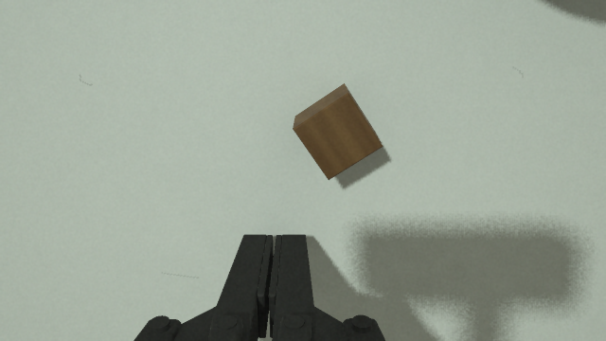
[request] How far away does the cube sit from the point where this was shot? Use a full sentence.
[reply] The cube lies at roughly 0.128 m from the camera.
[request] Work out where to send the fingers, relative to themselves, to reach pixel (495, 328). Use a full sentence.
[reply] Relative to the jaws and in their own frame, pixel (495, 328) is 0.081 m right, 0.036 m down and 0.008 m forward.
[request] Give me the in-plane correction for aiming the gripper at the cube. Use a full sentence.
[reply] Before approaching the cube, the arm must first move 0.019 m right and 0.043 m up.
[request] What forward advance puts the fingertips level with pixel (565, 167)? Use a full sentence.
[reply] Only counting the approach direction, pixel (565, 167) is forward of the fingertip plane by 0.007 m.
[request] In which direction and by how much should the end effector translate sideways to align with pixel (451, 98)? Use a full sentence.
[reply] The left/right gap between the gripper fingers and pixel (451, 98) measures 0.056 m right.
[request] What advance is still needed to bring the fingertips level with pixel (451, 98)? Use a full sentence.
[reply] In the pointing direction, the distance still to close between the jaws and pixel (451, 98) is 0.008 m.
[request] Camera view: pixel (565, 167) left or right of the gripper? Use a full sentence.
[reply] Relative to the end effector, pixel (565, 167) falls on the right.
